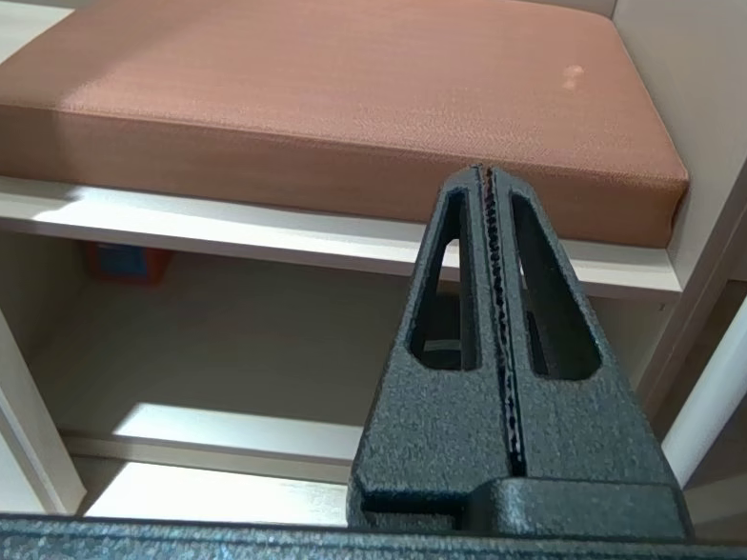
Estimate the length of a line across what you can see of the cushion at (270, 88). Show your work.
Real size ~ 64.9 cm
Endpoints: (7, 59), (667, 133)
Size in pixels = sqrt((667 - 7)**2 + (133 - 59)**2) = 664 px
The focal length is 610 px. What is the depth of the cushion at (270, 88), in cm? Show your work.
Depth = focal length * real size / size in pixels = 610 * 64.9 / 664 = 59.6 cm
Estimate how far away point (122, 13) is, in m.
0.68
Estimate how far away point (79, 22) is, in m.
0.66
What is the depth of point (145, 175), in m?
0.57
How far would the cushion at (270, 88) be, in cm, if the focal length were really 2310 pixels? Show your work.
Depth = focal length * real size / size in pixels = 2310 * 64.9 / 664 = 225.8 cm
